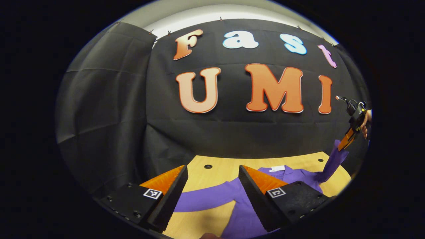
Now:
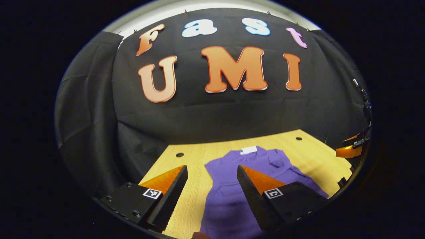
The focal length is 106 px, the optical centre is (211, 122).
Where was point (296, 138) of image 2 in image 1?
[318, 159]
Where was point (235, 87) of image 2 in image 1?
[274, 108]
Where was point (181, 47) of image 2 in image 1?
[223, 59]
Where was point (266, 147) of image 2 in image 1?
[292, 167]
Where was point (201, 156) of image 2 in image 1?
[230, 170]
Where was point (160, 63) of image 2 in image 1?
[201, 73]
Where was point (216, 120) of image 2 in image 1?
[251, 138]
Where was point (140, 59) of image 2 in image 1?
[178, 64]
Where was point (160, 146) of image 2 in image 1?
[187, 155]
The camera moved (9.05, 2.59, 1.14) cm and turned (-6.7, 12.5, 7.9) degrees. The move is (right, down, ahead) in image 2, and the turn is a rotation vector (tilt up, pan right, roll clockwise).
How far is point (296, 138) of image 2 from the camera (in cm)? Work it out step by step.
Same point in image 1: (318, 159)
Lens distortion: too large to triangulate
Depth: about 63.5 cm
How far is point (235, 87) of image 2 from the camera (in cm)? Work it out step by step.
Same point in image 1: (274, 108)
Lens distortion: too large to triangulate
Depth: about 59.7 cm
